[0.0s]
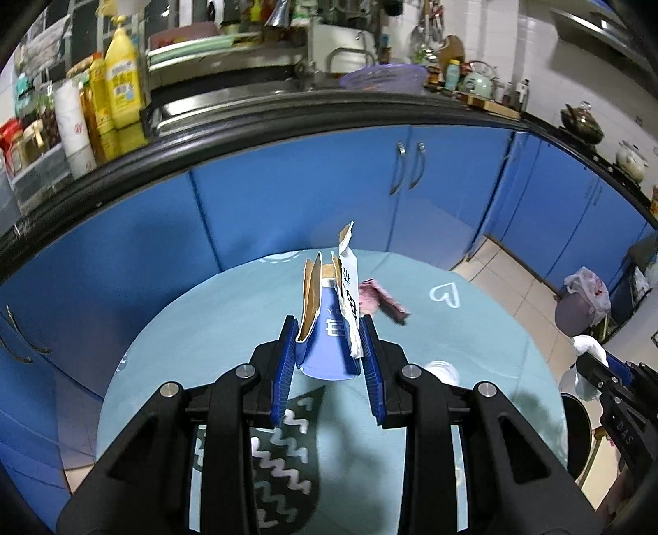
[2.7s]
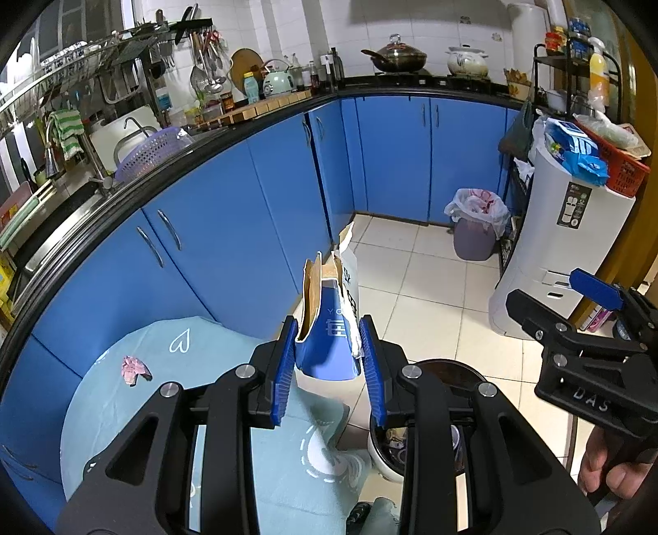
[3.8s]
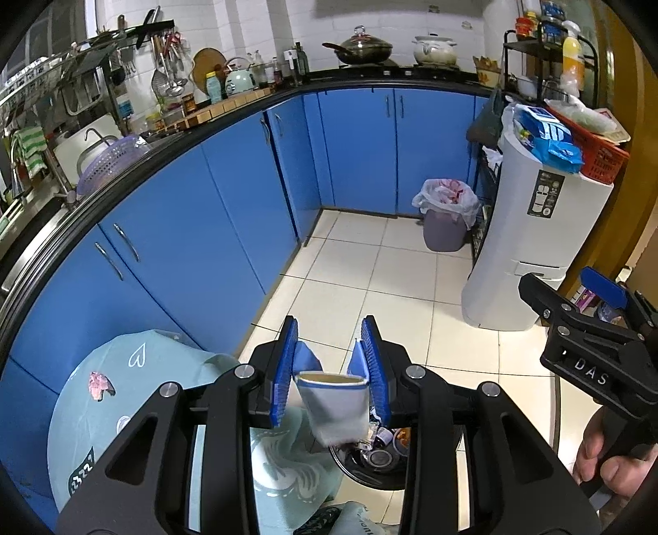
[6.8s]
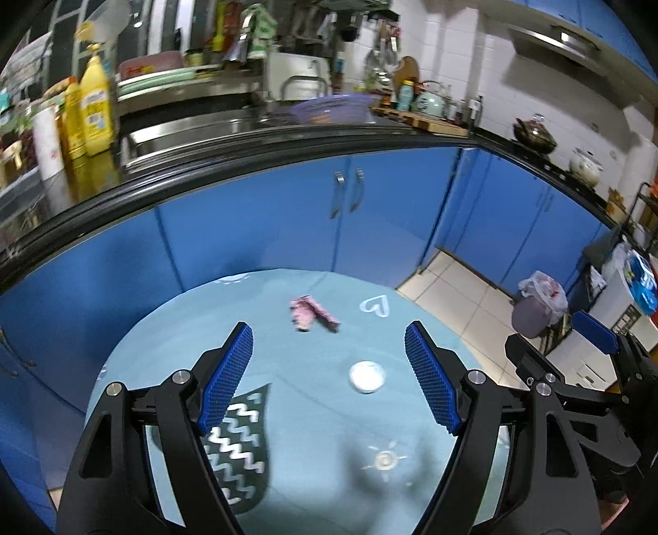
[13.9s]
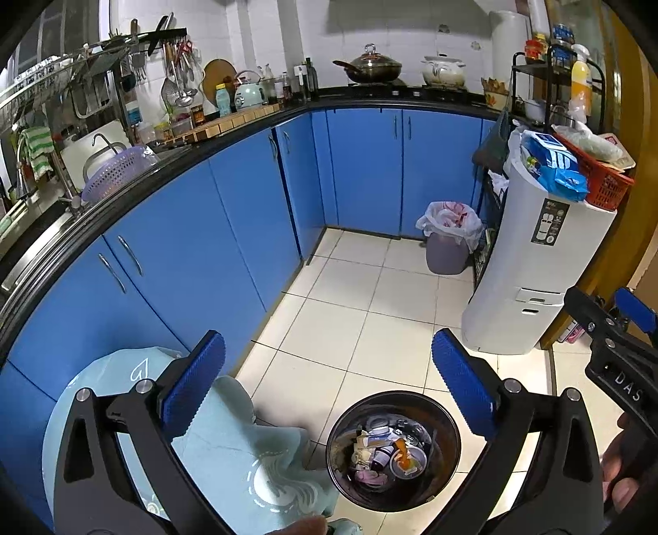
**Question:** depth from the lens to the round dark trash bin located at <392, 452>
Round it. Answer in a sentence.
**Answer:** It's 46 cm away.

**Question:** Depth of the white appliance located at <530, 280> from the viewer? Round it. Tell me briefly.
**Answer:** Close to 58 cm.

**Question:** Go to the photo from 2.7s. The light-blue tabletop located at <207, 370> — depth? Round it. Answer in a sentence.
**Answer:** I'd estimate 31 cm.

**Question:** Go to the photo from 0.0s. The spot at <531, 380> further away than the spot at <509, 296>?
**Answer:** No.

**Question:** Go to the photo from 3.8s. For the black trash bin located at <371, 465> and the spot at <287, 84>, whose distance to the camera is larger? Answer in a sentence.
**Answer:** The farther one is the spot at <287, 84>.

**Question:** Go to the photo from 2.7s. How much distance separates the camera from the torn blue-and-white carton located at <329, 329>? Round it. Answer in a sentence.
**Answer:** I'd say 11 cm.

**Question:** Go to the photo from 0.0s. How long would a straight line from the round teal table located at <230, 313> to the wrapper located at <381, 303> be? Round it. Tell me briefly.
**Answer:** Roughly 18 cm.

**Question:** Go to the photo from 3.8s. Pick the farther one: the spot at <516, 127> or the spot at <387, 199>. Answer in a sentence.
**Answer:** The spot at <387, 199> is the farther one.

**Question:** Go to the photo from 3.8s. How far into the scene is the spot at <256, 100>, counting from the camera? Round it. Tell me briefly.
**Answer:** 80 cm.

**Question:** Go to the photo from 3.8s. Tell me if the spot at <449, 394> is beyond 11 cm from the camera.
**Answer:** No.

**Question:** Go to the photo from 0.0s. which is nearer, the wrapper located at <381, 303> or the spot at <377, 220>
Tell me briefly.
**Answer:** Going with the wrapper located at <381, 303>.

